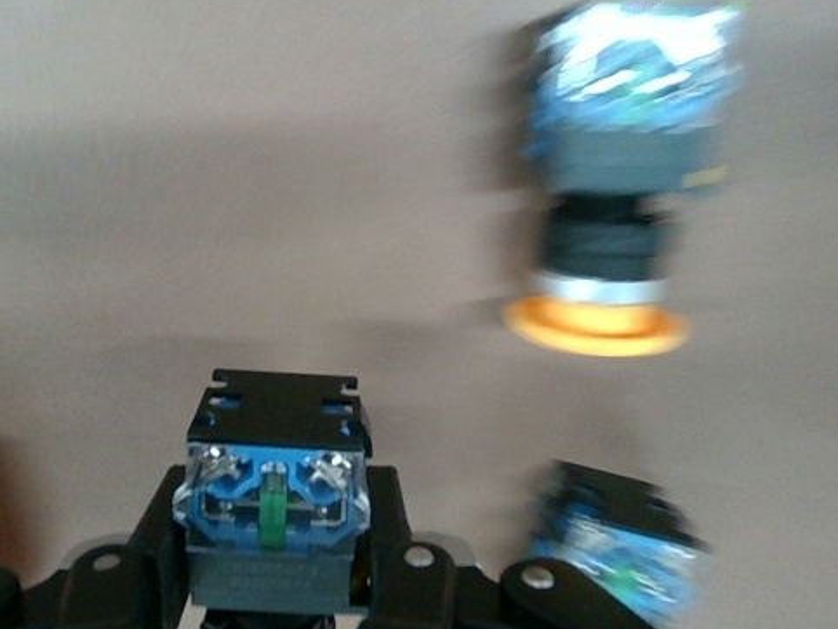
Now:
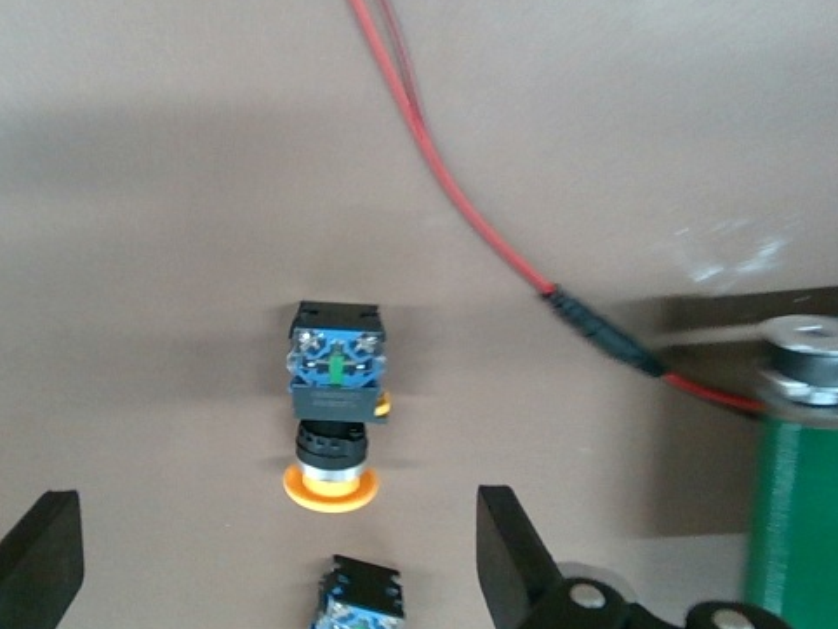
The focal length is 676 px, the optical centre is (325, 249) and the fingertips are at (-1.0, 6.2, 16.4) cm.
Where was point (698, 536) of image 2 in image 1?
out of view
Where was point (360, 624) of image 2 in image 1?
[623, 560]
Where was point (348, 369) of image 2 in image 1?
[656, 95]
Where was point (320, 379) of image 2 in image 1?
[605, 116]
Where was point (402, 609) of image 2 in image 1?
[688, 533]
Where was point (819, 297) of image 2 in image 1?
out of view
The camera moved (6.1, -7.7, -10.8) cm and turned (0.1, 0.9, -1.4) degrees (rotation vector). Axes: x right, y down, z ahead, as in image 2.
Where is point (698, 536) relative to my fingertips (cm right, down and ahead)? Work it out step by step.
Match in image 1: out of view, so can't triangulate
Depth by eye: about 30.1 cm
Right of the camera: about 16.8 cm
Down from the camera: about 12.9 cm
Offset = (right, down, depth) - fingertips = (16.8, 12.9, 30.1) - (-1.0, 6.2, 16.4) = (17.8, 6.7, 13.7) cm
Between the fingers? no
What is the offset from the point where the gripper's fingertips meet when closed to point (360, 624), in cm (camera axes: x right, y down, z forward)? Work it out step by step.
Match in image 1: (623, 560)
Lens distortion: small
Without the rotation = (623, 560) rotated by (-0.1, -0.9, 1.4) degrees = (603, 566)
Parallax in x = 603 - 360 = 243 px
Pixels from centre = 603 - 325 = 278 px
Depth = (focal length * move right - pixels from centre * move ahead) / parallax = (676 * 6.1 - 278 * (-10.8)) / 243 = (4123.6 - (-3002.4)) / 243 = 7126 / 243 = 29.3 cm
Right of the camera = (x - centre x) * depth / focal length = (360 - 325) * 29.3 / 676 = 1.5 cm
Down from the camera = (y - centre y) * depth / focal length = (624 - 249) * 29.3 / 676 = 16.3 cm
Offset = (right, down, depth) - fingertips = (1.5, 16.3, 29.3) - (-1.0, 6.2, 16.4) = (2.5, 10.1, 12.9) cm
Between the fingers? no
